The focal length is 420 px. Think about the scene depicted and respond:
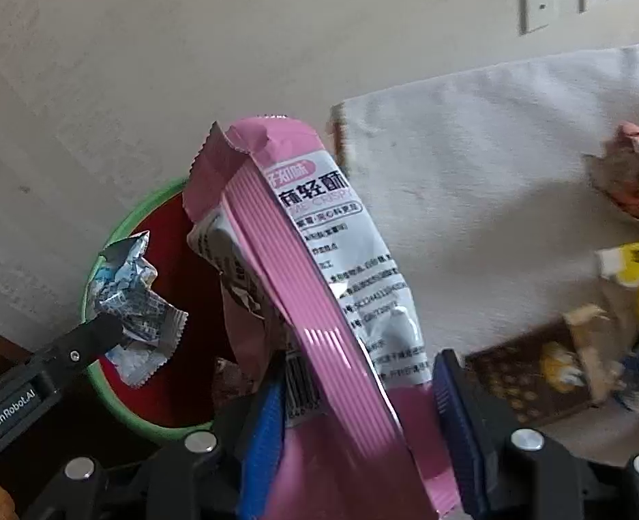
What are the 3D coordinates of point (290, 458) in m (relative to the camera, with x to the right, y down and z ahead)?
(-0.009, 0.053, 0.104)

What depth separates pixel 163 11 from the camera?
1.211ft

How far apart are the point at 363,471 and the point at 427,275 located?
18.3cm

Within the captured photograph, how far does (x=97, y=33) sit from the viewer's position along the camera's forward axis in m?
0.351

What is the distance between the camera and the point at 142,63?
40.0 centimetres

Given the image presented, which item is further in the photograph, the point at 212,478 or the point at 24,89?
the point at 24,89

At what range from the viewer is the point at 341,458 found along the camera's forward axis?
0.101 m

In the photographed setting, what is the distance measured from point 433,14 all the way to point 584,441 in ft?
1.817

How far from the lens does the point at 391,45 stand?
517 millimetres

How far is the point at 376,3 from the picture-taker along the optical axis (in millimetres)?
462

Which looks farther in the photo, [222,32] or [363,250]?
[222,32]

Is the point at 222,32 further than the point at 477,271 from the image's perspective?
Yes

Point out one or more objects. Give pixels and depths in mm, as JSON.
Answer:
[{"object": "table", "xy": [489, 155], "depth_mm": 299}, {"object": "pink bag", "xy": [313, 306], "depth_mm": 109}]

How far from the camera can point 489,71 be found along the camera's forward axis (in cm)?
34.7

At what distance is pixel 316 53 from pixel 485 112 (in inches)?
10.14

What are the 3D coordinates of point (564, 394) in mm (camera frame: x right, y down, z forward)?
(123, 70, 180)

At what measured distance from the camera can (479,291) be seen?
0.248 m
